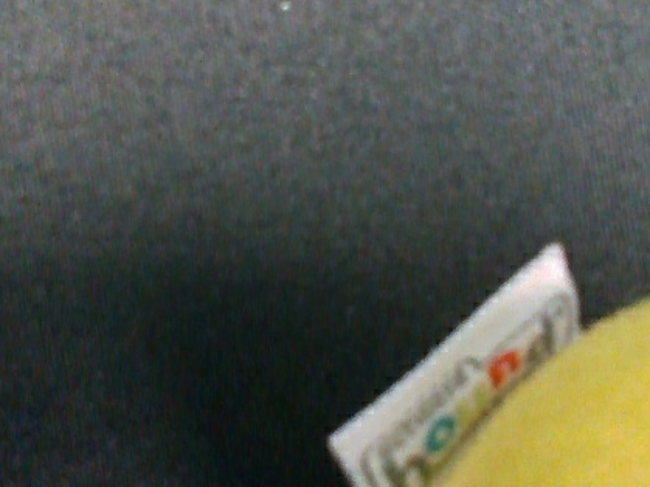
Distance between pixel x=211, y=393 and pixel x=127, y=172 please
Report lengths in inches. 1in.
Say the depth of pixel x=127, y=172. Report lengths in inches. 4in.
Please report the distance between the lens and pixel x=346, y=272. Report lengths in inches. 4in.
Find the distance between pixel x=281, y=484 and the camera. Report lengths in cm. 10cm.
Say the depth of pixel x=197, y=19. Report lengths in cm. 10cm.
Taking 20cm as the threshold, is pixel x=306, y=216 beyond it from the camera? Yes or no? No.
